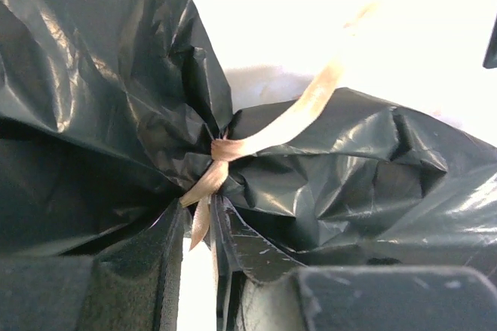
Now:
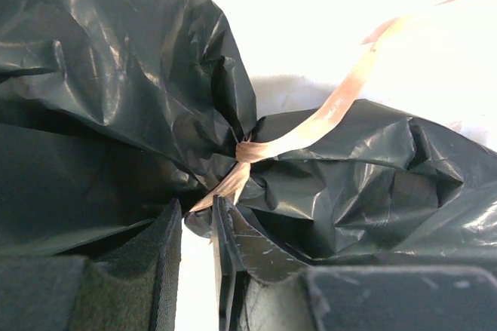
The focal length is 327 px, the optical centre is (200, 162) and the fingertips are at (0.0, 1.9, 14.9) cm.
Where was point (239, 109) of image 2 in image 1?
[213, 103]
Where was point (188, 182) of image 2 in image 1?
[160, 184]
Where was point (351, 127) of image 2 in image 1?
[332, 119]
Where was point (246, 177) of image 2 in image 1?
[225, 176]
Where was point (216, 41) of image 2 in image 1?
[185, 30]
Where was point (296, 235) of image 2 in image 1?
[278, 230]
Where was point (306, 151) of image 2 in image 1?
[286, 146]
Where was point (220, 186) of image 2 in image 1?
[197, 186]
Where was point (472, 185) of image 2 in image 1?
[455, 174]
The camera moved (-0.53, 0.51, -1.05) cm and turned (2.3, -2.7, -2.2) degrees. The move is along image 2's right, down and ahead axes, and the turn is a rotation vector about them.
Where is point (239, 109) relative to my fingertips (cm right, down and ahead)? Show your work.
Same point in image 1: (213, 103)
Lens distortion: small
Corrected for the turn = (213, 103) rotated by (-2.3, 2.7, 2.2) degrees = (230, 117)
Disparity in x = 230 - 239 = -9 px, too small to triangulate
Estimated depth: about 14.0 cm
Right of the camera = (x - centre x) * depth / focal length = (239 - 200) * 14.0 / 327 = 1.7 cm
Down from the camera = (y - centre y) * depth / focal length = (109 - 162) * 14.0 / 327 = -2.3 cm
From the fingertips = (right, down, depth) - fingertips = (1.7, -2.3, 14.0) - (0.0, 1.9, 14.9) = (1.7, -4.2, -0.9) cm
Is that point where the fingertips would close? no
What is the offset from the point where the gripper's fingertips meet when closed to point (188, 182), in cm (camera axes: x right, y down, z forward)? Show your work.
Same point in image 1: (160, 184)
Lens distortion: small
Corrected for the turn = (160, 184) rotated by (-2.3, 2.7, 2.2) degrees = (174, 196)
Disparity in x = 174 - 188 = -14 px
Pixels from centre = 174 - 200 = -26 px
Depth = (focal length * move right - pixels from centre * move ahead) / disparity = (327 * (-0.53) - (-26) * (-1.05)) / (-14) = (-173.31 - 27.3) / (-14) = -200.61 / (-14) = 14.3 cm
Right of the camera = (x - centre x) * depth / focal length = (188 - 200) * 14.3 / 327 = -0.5 cm
Down from the camera = (y - centre y) * depth / focal length = (182 - 162) * 14.3 / 327 = 0.9 cm
From the fingertips = (right, down, depth) - fingertips = (-0.5, 0.9, 14.3) - (0.0, 1.9, 14.9) = (-0.5, -1.0, -0.6) cm
Is that point where the fingertips would close? maybe
